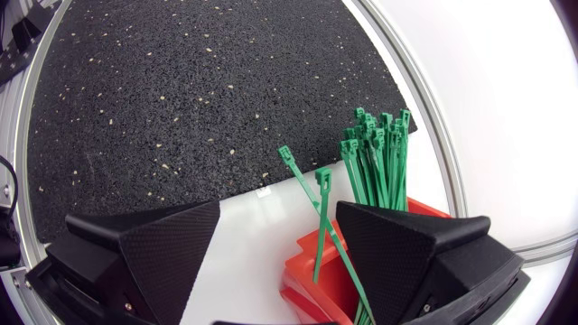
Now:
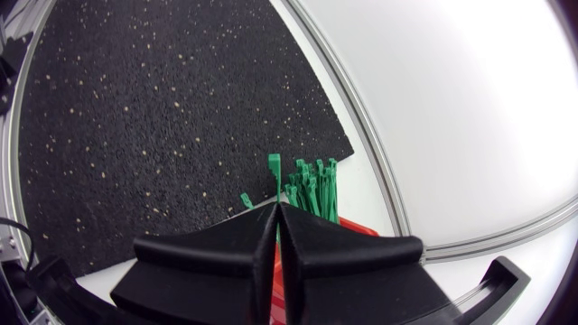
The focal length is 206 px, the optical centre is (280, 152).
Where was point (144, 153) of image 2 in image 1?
[162, 98]
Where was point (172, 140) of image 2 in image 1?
[198, 85]
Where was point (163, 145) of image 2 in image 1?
[187, 91]
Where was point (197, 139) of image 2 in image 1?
[230, 86]
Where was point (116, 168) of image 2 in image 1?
[127, 114]
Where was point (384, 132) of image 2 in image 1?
[446, 111]
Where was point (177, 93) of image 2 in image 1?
[210, 39]
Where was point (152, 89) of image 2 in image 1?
[181, 36]
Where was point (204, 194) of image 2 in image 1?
[232, 152]
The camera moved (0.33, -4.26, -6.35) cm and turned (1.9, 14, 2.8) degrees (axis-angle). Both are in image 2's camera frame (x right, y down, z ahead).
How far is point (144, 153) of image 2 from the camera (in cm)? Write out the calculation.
Same point in image 1: (162, 98)
Lens distortion: too large to triangulate
Estimated depth: about 20.7 cm
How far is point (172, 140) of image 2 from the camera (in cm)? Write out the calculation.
Same point in image 1: (198, 85)
Lens distortion: too large to triangulate
Estimated depth: about 23.3 cm
